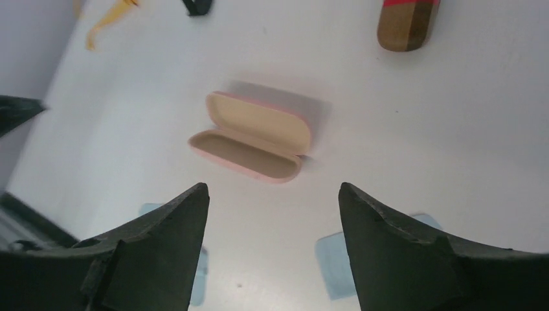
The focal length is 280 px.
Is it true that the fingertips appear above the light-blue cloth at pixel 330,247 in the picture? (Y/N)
Y.

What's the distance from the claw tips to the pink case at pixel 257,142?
The pink case at pixel 257,142 lies roughly 0.239 m from the fingertips.

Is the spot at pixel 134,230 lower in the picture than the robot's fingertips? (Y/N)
Y.

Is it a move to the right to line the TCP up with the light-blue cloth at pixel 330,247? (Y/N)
Y

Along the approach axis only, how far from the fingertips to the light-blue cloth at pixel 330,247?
Projected onto the approach axis, the distance from the fingertips to the light-blue cloth at pixel 330,247 comes to 0.039 m.

